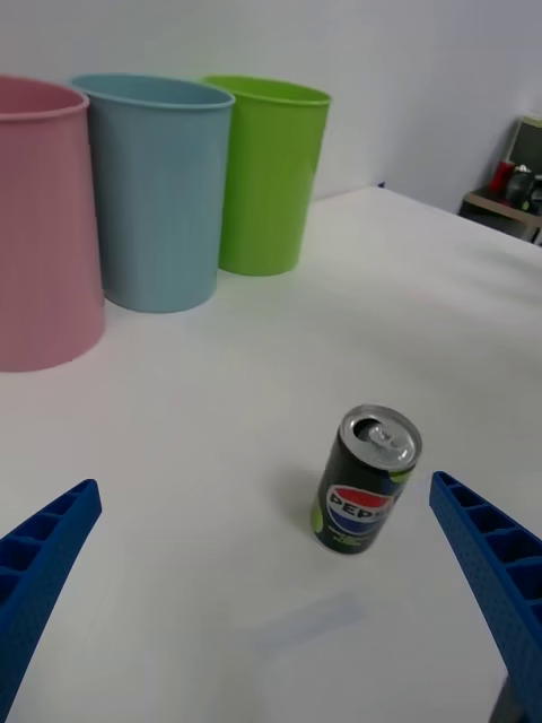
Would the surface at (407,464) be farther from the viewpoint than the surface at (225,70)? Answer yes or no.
No.
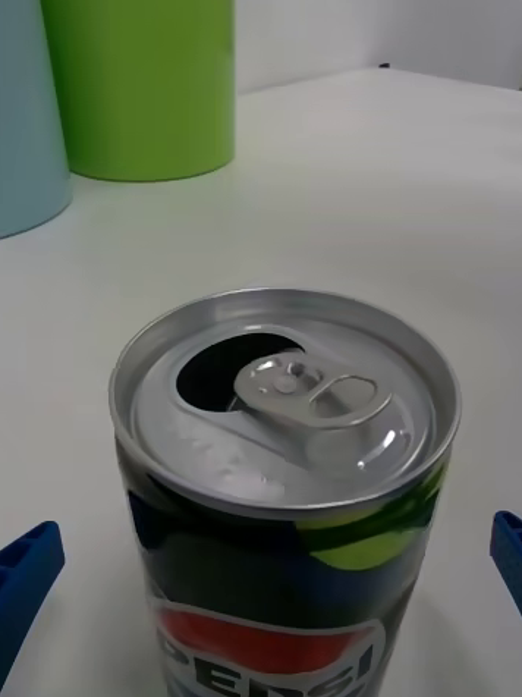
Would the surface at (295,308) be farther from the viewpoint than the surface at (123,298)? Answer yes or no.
No.
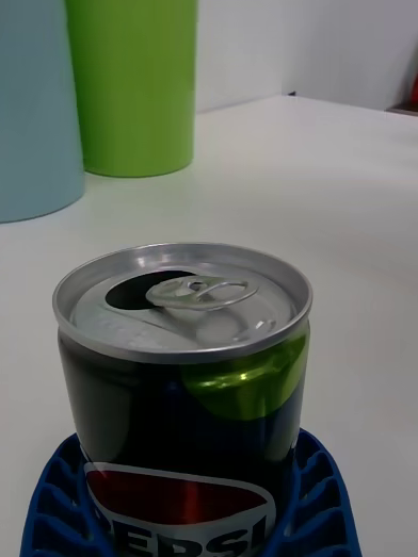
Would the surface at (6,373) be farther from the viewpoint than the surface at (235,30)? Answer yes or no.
No.
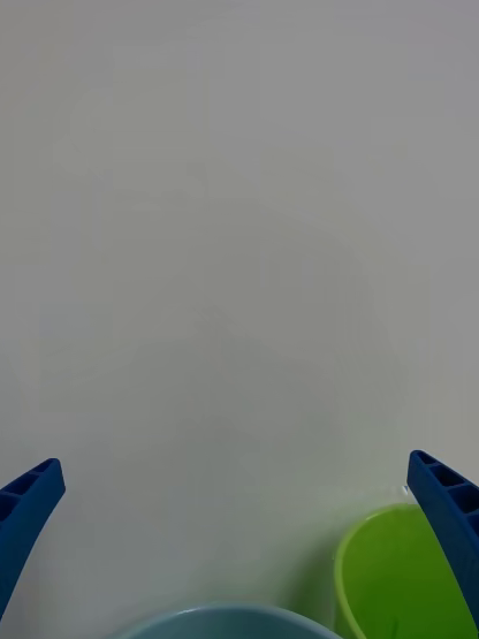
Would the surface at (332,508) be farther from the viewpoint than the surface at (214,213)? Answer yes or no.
Yes.
